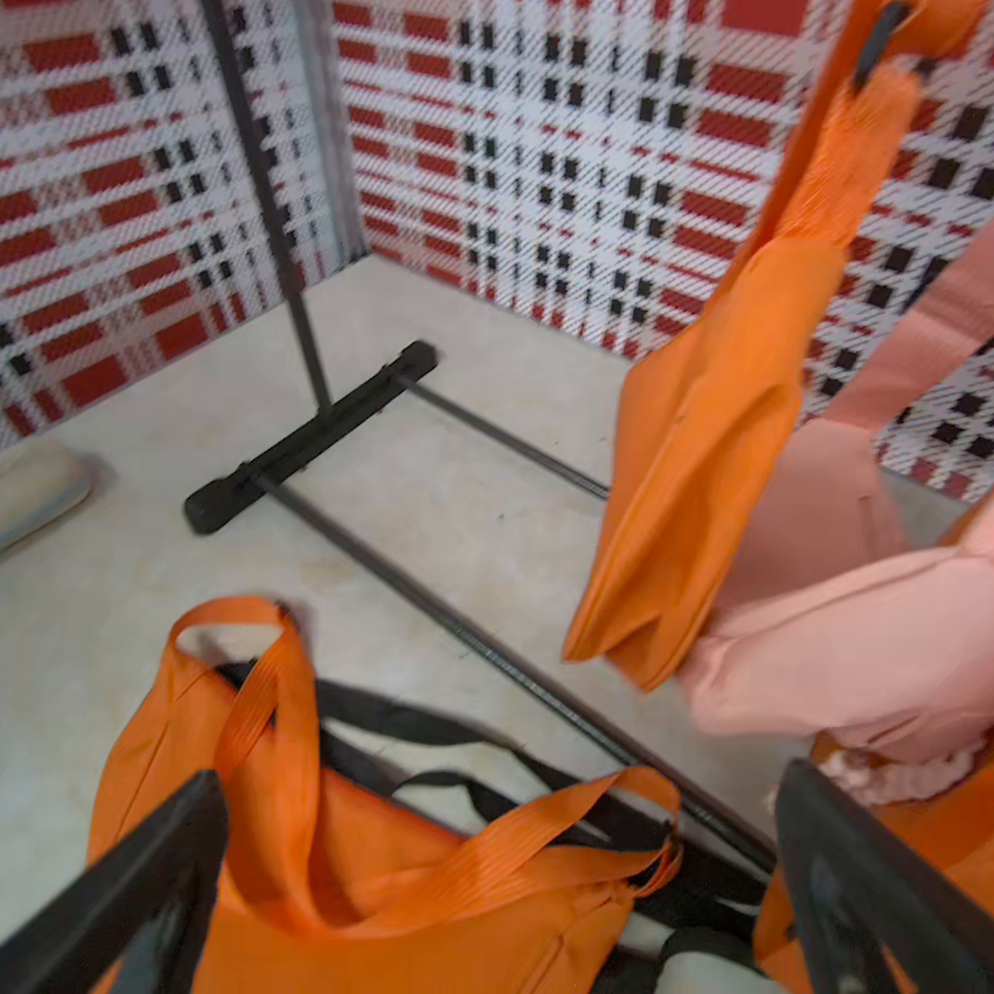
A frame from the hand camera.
Query: Straight-line distance, gripper fingertips to the orange strap located at column 551, row 825? Use cm. Format: JSON
Result: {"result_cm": 26.9}
